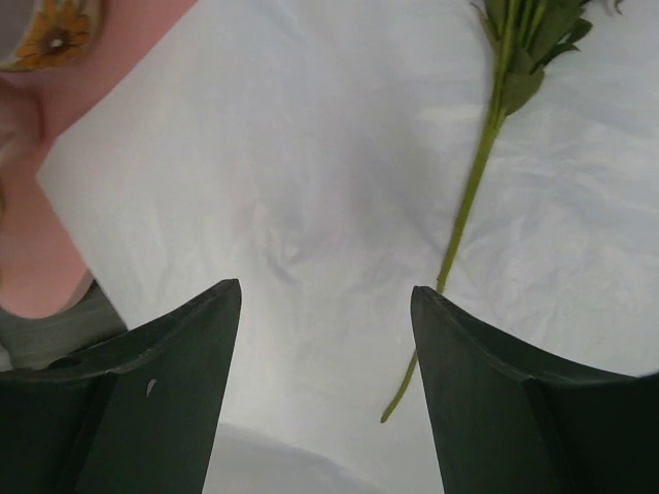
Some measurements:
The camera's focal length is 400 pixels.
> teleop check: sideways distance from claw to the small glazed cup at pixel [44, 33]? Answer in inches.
Probably 6.8 in left.
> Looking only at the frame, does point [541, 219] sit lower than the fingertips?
No.
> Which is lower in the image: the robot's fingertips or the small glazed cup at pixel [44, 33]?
In the image, the robot's fingertips appear lower than the small glazed cup at pixel [44, 33].
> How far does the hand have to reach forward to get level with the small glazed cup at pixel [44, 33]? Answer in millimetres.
Roughly 173 mm.
